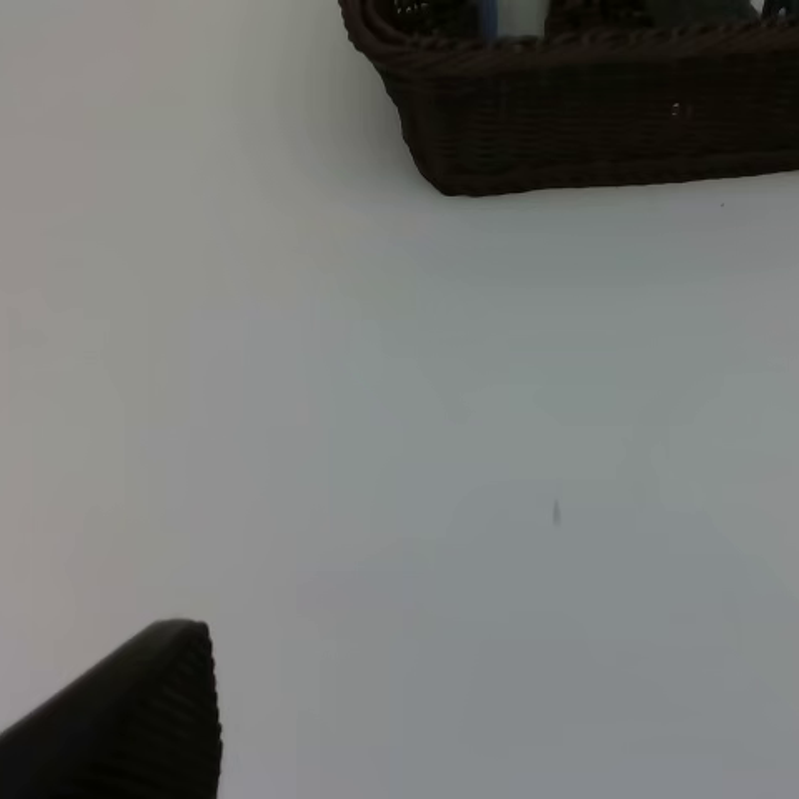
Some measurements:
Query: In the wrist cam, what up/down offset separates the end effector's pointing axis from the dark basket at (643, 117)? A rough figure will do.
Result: 1 centimetre up.
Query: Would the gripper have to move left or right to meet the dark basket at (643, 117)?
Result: That's right.
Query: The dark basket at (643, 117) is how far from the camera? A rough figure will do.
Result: Its depth is about 50 centimetres.
